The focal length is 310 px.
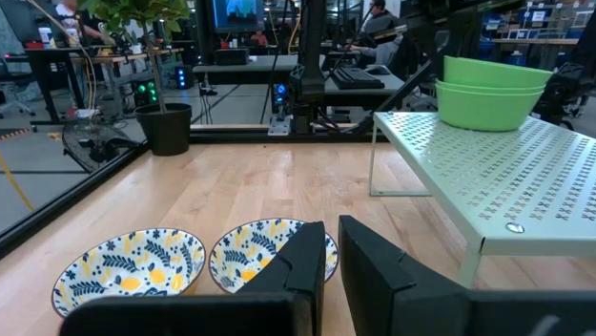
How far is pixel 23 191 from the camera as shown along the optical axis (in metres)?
2.429

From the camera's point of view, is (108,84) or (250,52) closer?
(250,52)

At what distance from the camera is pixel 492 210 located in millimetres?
216

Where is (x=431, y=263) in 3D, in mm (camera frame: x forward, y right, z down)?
(362, 158, 114)

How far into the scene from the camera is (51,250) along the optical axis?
0.376 metres

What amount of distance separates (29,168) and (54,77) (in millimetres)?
1300

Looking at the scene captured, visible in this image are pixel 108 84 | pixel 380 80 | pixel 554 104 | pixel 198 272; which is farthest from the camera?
pixel 108 84

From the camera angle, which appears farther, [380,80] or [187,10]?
[380,80]

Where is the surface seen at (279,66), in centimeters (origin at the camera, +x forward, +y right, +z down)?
(109.1, -6.4, -35.8)

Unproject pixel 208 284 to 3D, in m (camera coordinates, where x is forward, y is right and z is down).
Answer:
(0.310, -0.091, 0.118)

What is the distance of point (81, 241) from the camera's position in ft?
1.289

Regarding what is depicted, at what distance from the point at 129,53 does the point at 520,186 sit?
14.667 feet

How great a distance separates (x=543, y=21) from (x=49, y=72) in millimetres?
5973

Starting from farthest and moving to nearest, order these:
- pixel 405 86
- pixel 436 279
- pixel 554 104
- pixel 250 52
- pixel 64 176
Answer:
1. pixel 64 176
2. pixel 250 52
3. pixel 405 86
4. pixel 554 104
5. pixel 436 279

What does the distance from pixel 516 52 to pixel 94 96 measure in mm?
5393

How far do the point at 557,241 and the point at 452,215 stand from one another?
5.8cm

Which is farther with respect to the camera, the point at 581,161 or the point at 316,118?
the point at 316,118

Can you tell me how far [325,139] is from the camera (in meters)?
0.776

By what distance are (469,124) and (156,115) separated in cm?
59.1

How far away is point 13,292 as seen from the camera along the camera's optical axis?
31.8 cm

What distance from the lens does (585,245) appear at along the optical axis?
0.588 ft

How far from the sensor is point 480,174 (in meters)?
0.269

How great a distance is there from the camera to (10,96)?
11.843ft
